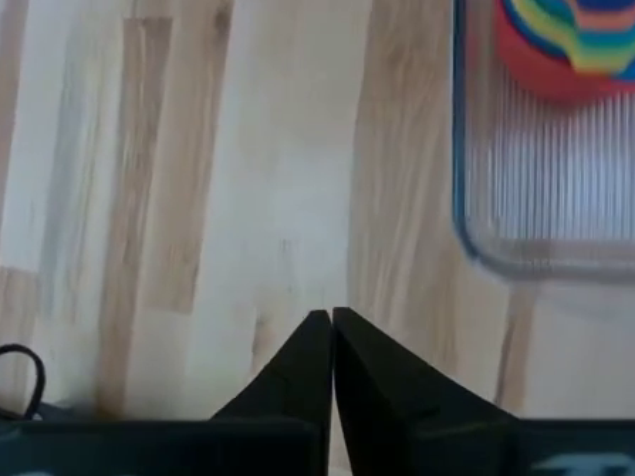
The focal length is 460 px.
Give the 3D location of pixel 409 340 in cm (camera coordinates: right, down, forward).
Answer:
(4.9, 5.5, 24.8)

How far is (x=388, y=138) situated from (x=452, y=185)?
4.3 centimetres

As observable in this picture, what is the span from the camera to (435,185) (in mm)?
249

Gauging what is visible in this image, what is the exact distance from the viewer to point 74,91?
317 millimetres

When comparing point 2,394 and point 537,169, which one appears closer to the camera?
point 537,169

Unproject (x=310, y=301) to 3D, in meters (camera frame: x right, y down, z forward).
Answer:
(-0.005, 0.037, 0.264)

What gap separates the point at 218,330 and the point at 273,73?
6.29 inches

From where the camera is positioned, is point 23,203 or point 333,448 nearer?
point 333,448

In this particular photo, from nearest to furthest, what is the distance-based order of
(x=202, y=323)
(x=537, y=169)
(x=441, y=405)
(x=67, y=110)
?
1. (x=441, y=405)
2. (x=537, y=169)
3. (x=202, y=323)
4. (x=67, y=110)

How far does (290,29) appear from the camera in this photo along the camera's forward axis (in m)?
0.276

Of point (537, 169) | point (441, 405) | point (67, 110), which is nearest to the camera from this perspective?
point (441, 405)

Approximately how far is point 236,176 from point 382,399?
0.232 m

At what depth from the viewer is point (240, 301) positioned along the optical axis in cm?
27.5

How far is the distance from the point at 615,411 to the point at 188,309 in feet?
0.764

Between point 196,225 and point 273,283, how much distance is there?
63mm

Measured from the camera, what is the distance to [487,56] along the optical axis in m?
0.246

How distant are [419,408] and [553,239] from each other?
0.661 feet

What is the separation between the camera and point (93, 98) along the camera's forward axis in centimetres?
31.3

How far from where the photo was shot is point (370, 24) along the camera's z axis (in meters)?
0.263

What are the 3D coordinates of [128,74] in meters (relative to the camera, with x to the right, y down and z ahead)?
(-0.129, -0.111, 0.306)

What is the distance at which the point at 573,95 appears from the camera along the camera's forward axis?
0.226 metres

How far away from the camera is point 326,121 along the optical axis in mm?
267

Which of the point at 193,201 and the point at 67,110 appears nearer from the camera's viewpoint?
the point at 193,201
